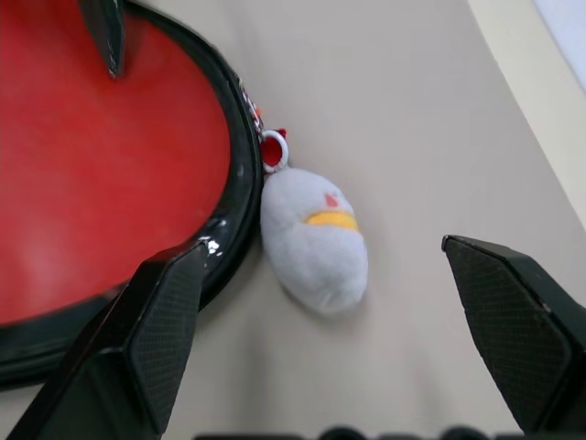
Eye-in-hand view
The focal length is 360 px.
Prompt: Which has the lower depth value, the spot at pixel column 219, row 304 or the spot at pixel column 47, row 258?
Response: The spot at pixel column 47, row 258.

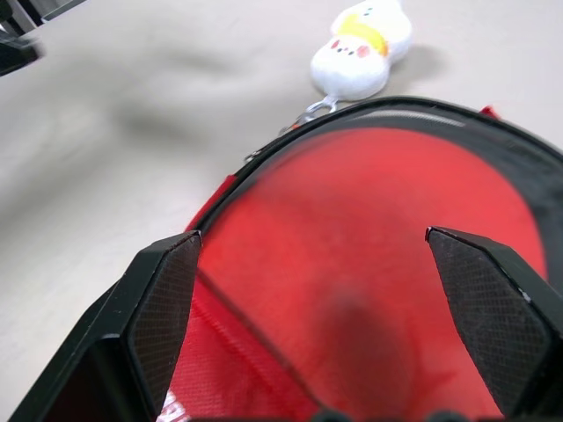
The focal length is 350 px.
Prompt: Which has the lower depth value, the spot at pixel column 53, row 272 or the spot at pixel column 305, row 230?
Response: The spot at pixel column 305, row 230.

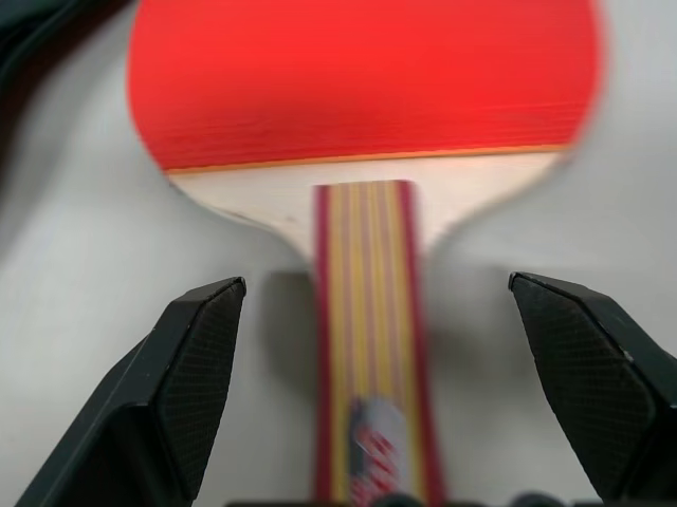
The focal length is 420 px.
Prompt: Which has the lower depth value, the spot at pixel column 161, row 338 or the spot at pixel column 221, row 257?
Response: The spot at pixel column 161, row 338.

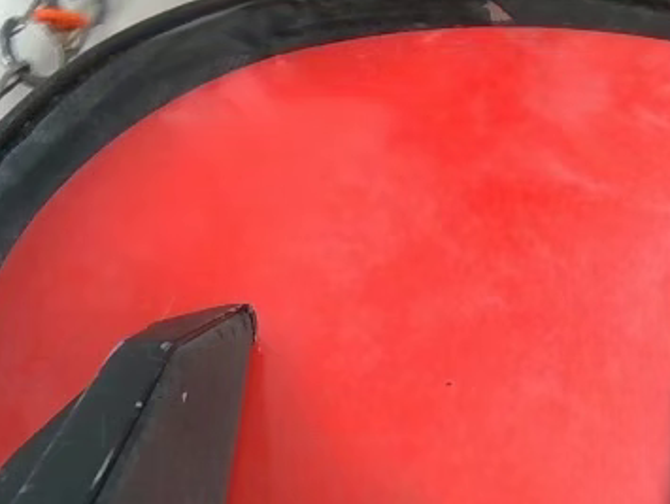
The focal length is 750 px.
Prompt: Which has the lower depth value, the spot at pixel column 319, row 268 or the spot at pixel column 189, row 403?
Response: The spot at pixel column 189, row 403.

